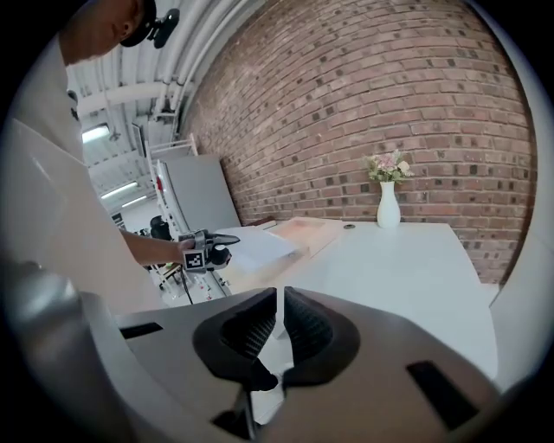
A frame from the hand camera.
(1) How far from the camera would you say the spot at pixel (x=166, y=231) is?
Solution: The depth is 80.3 in.
(2) How far from the camera would you say the paper at pixel (x=260, y=247) is?
Solution: The depth is 17.4 in.
(3) How far from the camera would you say the spot at pixel (x=289, y=207) is?
Solution: The depth is 40.3 in.
(4) How far from the camera would you say the spot at pixel (x=333, y=260) is?
Solution: The depth is 18.3 in.
(5) How far from the camera would you say the spot at pixel (x=170, y=221) is?
Solution: The depth is 54.8 in.
